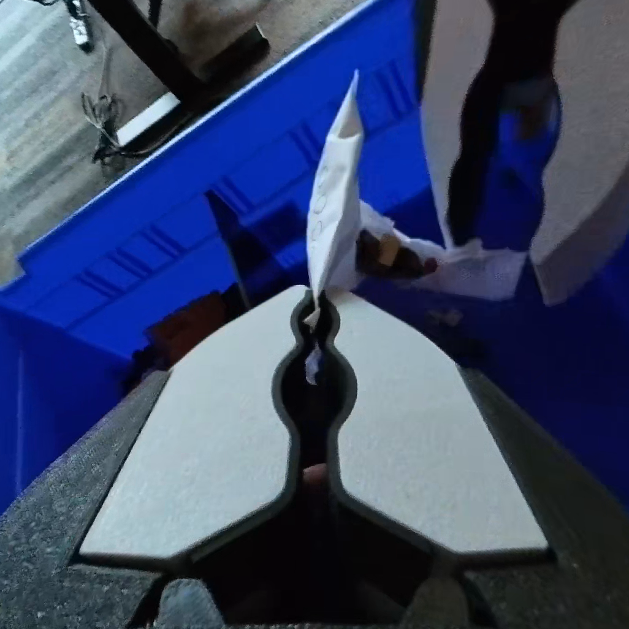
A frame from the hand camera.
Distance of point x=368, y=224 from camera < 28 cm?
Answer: yes
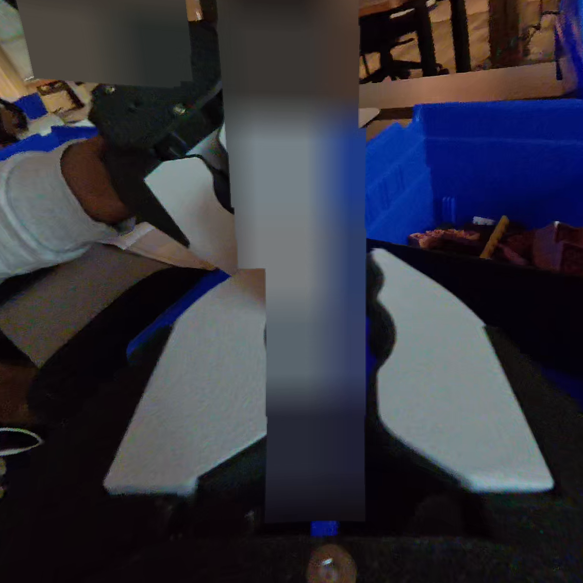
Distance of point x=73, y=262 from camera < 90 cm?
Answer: yes
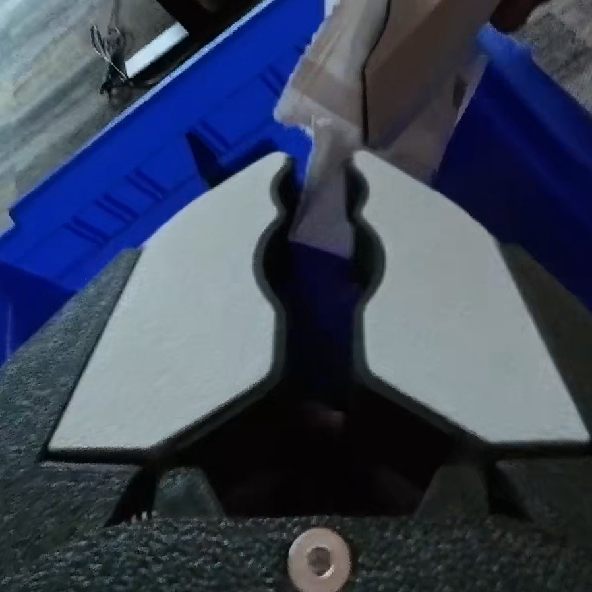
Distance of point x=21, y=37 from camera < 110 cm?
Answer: no
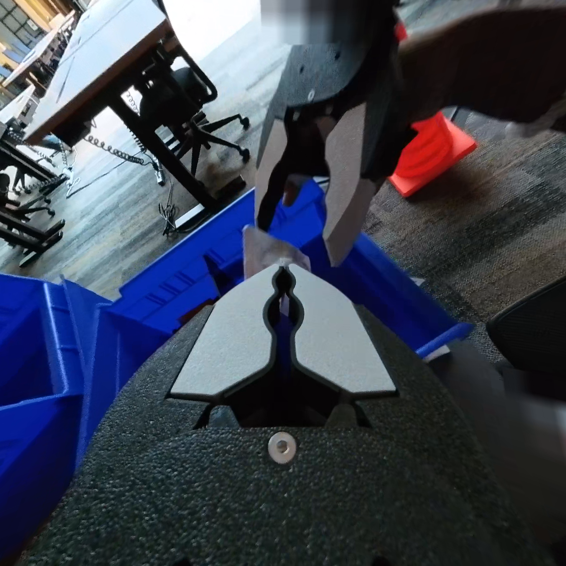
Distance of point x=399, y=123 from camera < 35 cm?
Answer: yes
